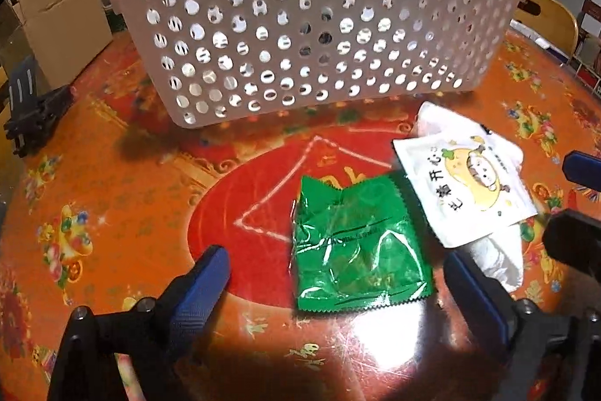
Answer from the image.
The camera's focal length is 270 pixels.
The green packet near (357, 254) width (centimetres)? Around 5.8 cm, I'd say.
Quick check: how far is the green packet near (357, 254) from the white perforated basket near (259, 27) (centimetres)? That's roughly 12.5 cm.
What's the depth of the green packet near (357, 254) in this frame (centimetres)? The green packet near (357, 254) sits about 11.9 cm away.
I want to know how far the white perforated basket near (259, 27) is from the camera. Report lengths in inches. Roughly 4.9 in.
